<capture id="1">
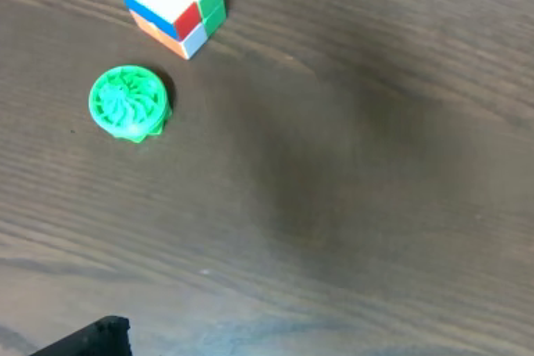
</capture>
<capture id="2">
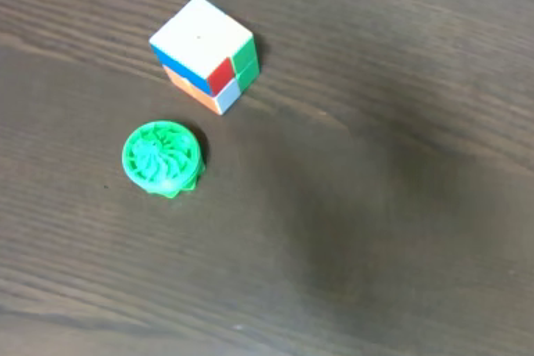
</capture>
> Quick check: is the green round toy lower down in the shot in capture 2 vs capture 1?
yes
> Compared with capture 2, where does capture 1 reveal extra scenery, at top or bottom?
bottom
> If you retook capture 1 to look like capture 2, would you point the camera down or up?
up
